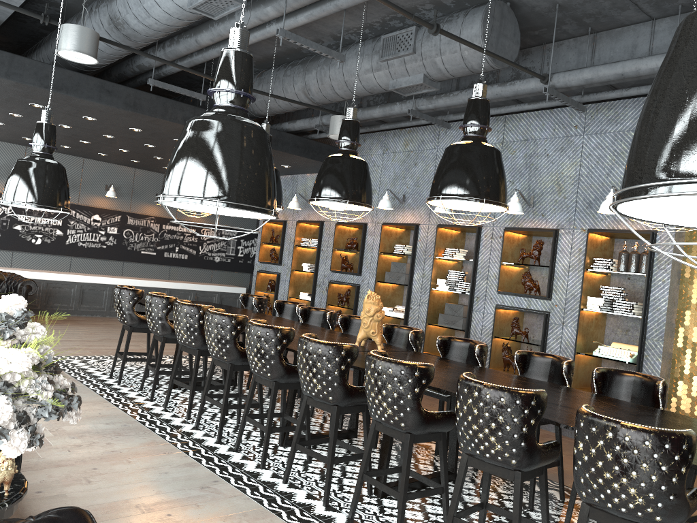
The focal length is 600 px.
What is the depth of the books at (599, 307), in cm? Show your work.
Endpoints: (586, 306), (613, 306)
Physical size: about 29.8 cm
Size in the image = 613 - 586 = 27 px
Depth = focal length * physical size / size in the image = 600 * 29.8 / 27 = 662.2 cm
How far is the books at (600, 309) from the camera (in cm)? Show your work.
Endpoints: (586, 308), (612, 311)
Physical size: about 30.2 cm
Size in the image = sqrt((612 - 586)^2 + (311 - 308)^2) = 26 px
Depth = focal length * physical size / size in the image = 600 * 30.2 / 26 = 696.9 cm
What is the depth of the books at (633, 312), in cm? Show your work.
Endpoints: (613, 310), (642, 310)
Physical size: about 31.2 cm
Size in the image = 642 - 613 = 29 px
Depth = focal length * physical size / size in the image = 600 * 31.2 / 29 = 645.5 cm
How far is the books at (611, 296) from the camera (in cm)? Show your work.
Endpoints: (600, 295), (626, 295)
Physical size: about 28.0 cm
Size in the image = 626 - 600 = 26 px
Depth = focal length * physical size / size in the image = 600 * 28.0 / 26 = 646.2 cm
